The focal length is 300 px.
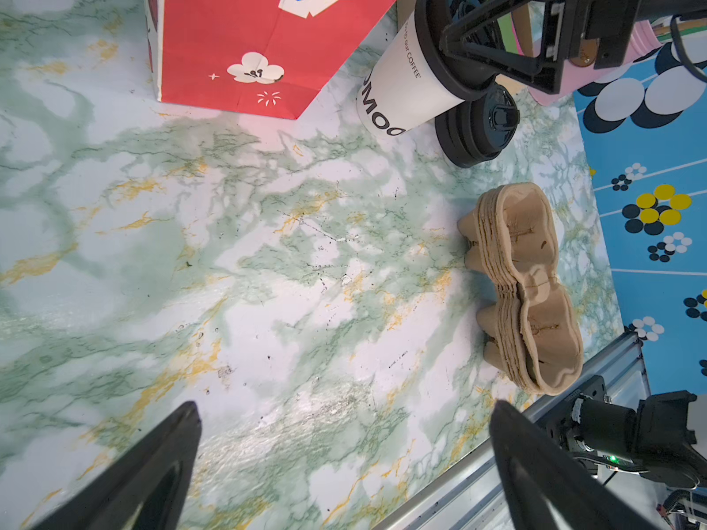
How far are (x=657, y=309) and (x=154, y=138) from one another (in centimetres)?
87.6

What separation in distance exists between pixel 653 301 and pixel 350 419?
27.70 inches

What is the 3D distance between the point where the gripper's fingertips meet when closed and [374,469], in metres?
0.223

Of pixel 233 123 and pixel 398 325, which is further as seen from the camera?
pixel 398 325

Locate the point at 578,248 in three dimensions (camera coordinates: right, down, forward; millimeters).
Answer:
(407, -29, 554)

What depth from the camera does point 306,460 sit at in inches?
9.70

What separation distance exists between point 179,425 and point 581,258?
0.660 meters

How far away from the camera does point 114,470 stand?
0.065 m

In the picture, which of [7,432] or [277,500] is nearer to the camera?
[7,432]

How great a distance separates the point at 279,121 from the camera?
257mm

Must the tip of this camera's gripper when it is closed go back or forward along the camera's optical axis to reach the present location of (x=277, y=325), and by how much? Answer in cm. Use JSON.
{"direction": "forward", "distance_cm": 14.5}

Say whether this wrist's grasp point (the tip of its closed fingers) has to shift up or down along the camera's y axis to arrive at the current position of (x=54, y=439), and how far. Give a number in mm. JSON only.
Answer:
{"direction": "down", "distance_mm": 47}

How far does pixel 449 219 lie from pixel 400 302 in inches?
4.93

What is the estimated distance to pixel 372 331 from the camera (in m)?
0.292

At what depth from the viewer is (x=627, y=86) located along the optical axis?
60.5 centimetres

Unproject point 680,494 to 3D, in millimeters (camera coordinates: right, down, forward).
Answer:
(344, 227, 342)

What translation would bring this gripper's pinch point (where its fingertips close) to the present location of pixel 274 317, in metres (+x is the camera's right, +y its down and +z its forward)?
(-0.060, -0.006, 0.144)

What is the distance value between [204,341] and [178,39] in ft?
0.582

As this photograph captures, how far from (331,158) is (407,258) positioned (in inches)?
5.05

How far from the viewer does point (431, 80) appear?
0.225 meters

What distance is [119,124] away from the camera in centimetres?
19.2

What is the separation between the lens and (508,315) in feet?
1.063

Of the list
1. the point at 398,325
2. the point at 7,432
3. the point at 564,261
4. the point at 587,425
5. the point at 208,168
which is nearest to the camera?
the point at 7,432

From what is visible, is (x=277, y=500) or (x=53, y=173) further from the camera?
(x=277, y=500)

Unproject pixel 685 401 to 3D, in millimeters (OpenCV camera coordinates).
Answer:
(383, 148, 368)

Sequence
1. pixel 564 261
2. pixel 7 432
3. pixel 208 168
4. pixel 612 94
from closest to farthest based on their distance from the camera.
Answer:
pixel 7 432
pixel 208 168
pixel 564 261
pixel 612 94

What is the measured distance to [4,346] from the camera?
158mm
